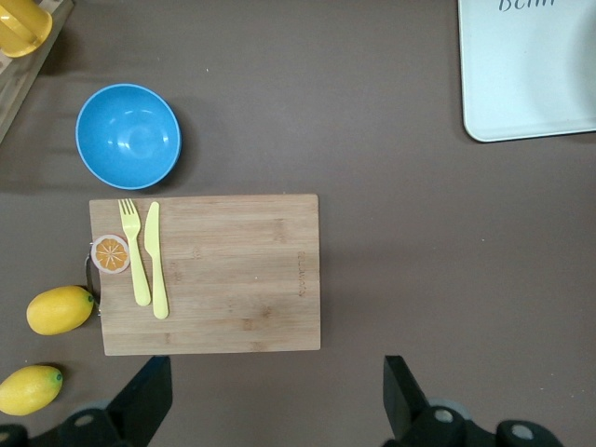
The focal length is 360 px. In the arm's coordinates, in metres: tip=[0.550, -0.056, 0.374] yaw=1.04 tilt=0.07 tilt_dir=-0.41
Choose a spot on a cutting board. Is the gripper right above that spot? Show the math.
Cutting board: at (240, 253)
Where the gripper would land: (291, 230)
Offset right in the image ~ -0.076 m
Offset up in the image ~ -0.033 m
Image right, in the arm's axes = (cos(yaw), sin(yaw)) = (cos(1.04), sin(1.04)) = (0.506, 0.862)
Image up, in the arm's axes = (-sin(yaw), cos(yaw)) = (-0.862, 0.506)
Move = offset right * image right + offset up * image up = -0.076 * (0.506, 0.862) + (-0.033) * (-0.862, 0.506) = (-0.010, -0.082) m
Goal = tip + move = (0.550, -0.056) + (-0.010, -0.082) = (0.540, -0.138) m
Length of the move = sqrt((-0.010)**2 + (-0.082)**2) = 0.083 m
Lined up (within 0.02 m)? 0.083 >= 0.02, so no
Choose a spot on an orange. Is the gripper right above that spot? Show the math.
Orange: at (110, 255)
Where the gripper would land: (291, 230)
Offset right in the image ~ -0.265 m
Offset up in the image ~ -0.030 m
Image right, in the arm's axes = (cos(yaw), sin(yaw)) = (cos(1.04), sin(1.04)) = (0.506, 0.862)
Image up, in the arm's axes = (-sin(yaw), cos(yaw)) = (-0.862, 0.506)
Move = offset right * image right + offset up * image up = -0.265 * (0.506, 0.862) + (-0.030) * (-0.862, 0.506) = (-0.108, -0.244) m
Goal = tip + move = (0.550, -0.056) + (-0.108, -0.244) = (0.442, -0.300) m
Length of the move = sqrt((-0.108)**2 + (-0.244)**2) = 0.267 m
Lined up (within 0.02 m)? 0.267 >= 0.02, so no
